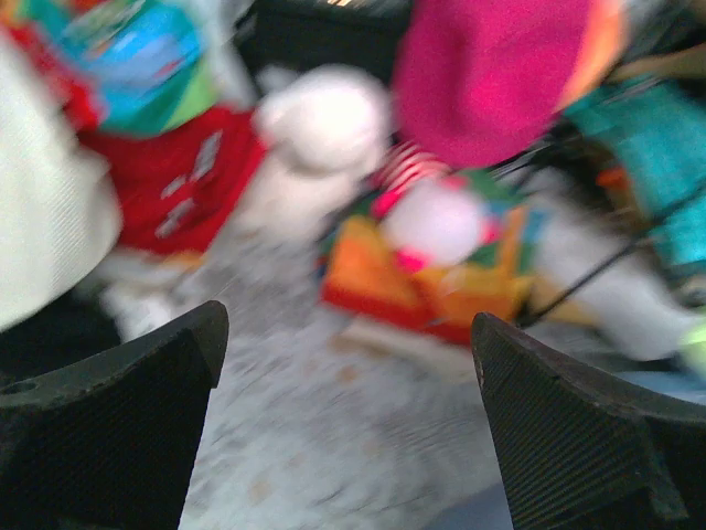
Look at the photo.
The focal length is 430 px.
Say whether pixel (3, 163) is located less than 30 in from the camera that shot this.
yes
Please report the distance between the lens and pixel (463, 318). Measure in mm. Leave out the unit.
486
